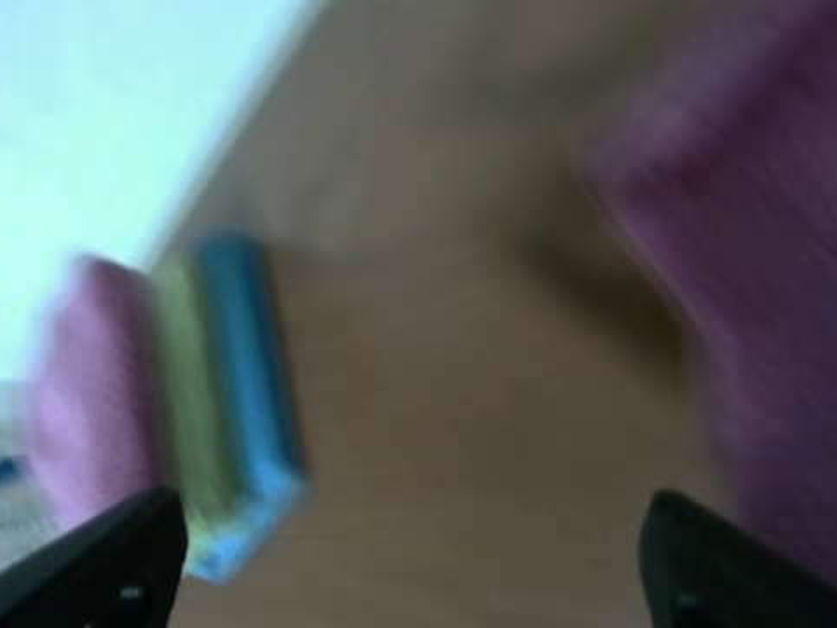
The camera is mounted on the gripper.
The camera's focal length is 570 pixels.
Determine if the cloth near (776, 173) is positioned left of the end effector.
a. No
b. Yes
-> a
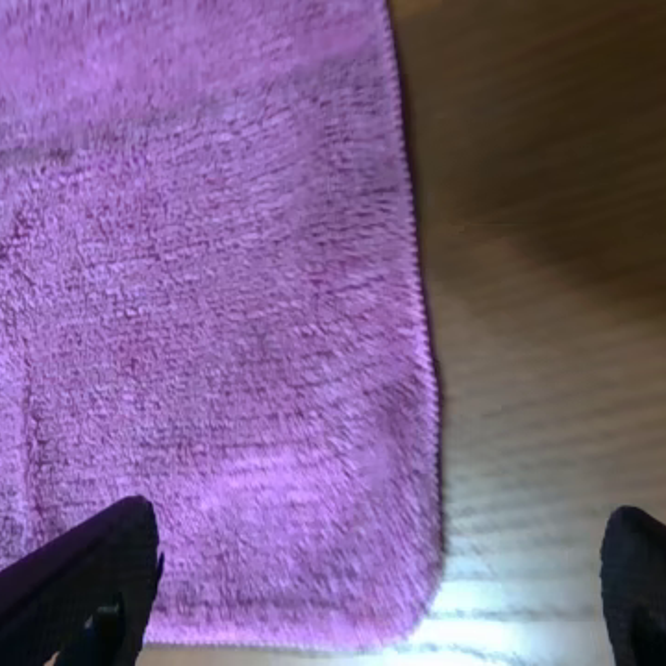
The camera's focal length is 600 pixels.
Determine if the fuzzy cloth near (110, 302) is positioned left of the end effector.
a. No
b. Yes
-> b
